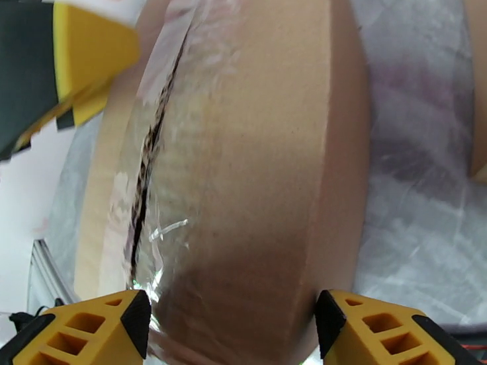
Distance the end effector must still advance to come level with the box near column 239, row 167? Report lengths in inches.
About 0.9 in
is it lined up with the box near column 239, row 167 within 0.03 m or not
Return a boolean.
False
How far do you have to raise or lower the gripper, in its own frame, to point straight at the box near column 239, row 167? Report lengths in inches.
1.7 in up
